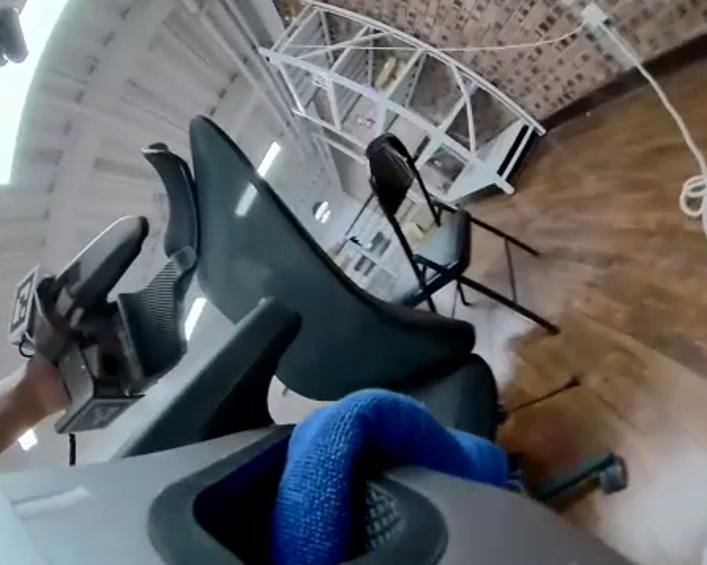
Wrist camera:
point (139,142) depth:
1570 mm
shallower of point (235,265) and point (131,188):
point (235,265)
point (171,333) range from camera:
172 mm
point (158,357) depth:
161 mm
